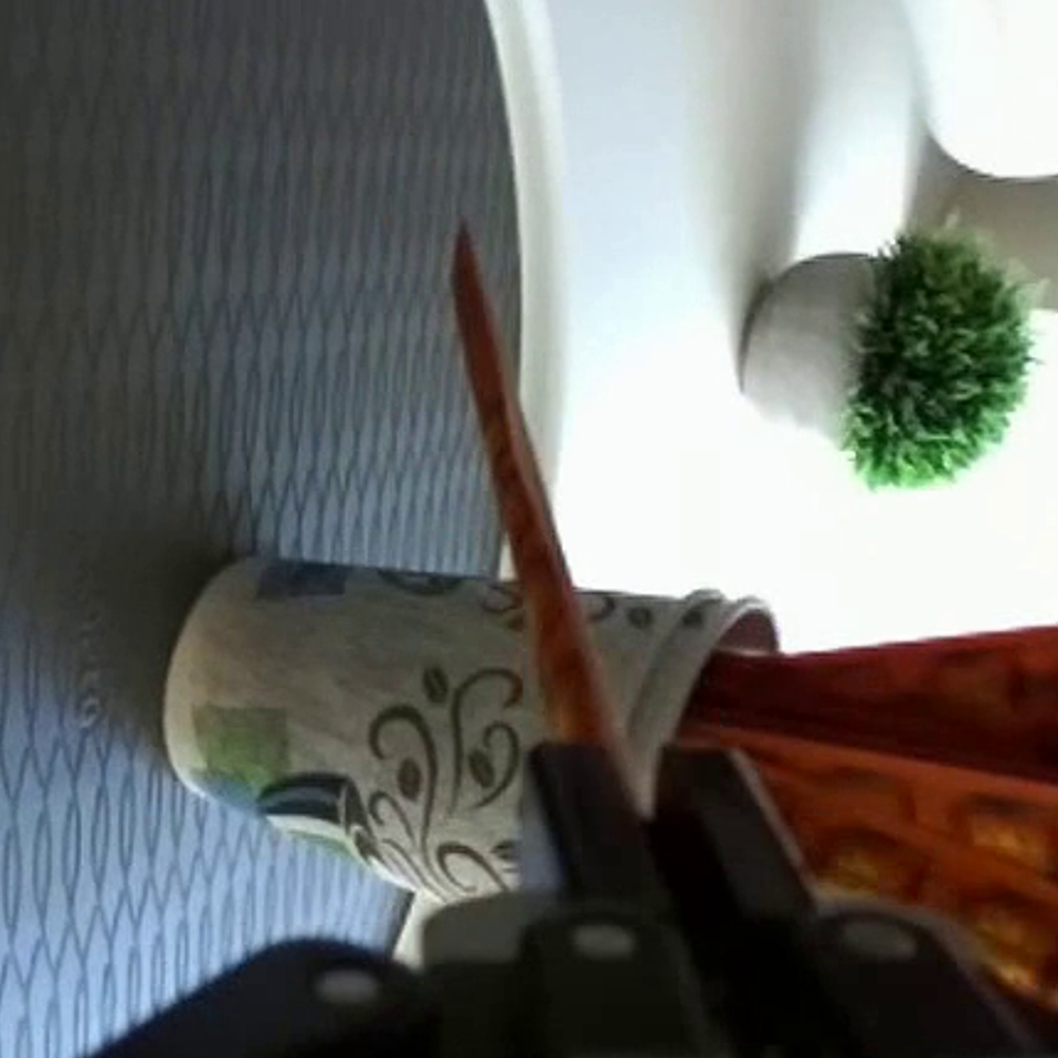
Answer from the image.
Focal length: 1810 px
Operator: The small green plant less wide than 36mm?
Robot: No
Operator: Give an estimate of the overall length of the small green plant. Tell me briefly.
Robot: I'd guess 108mm.
